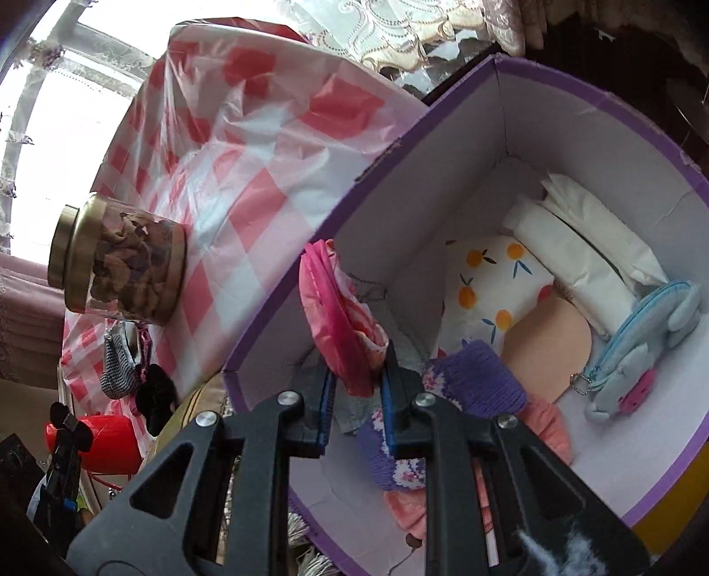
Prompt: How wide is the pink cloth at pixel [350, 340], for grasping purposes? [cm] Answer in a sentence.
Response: The width of the pink cloth at pixel [350, 340] is 2.2 cm.

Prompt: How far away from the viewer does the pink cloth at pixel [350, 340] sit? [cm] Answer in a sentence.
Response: The pink cloth at pixel [350, 340] appears at a camera distance of 8.8 cm.

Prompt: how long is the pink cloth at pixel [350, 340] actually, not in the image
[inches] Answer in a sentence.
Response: The span of the pink cloth at pixel [350, 340] along its longest direction is 2.1 in.

